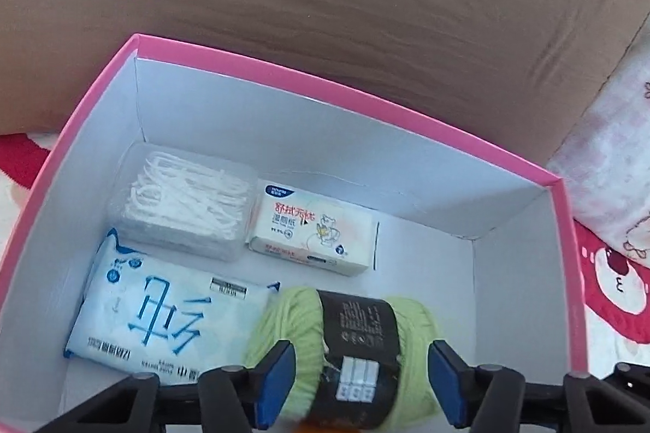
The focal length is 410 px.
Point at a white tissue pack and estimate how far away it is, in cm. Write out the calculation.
Position in the image: (313, 233)
Opposite edges: (253, 214), (375, 245)
Span in pixels = √((375 - 253)² + (245 - 214)²) = 126 px
True span ≈ 8.5 cm
Distance = focal length · true span / span in pixels = 410 · 8.5 / 126 = 27.7 cm
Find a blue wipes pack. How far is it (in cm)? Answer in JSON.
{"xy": [163, 321], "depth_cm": 21.0}
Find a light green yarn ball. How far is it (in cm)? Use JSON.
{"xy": [348, 349], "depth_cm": 18.8}
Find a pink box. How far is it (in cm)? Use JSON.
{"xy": [329, 88], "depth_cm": 20.8}
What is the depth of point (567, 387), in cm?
8.8
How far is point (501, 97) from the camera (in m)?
0.252
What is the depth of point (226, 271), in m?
0.251
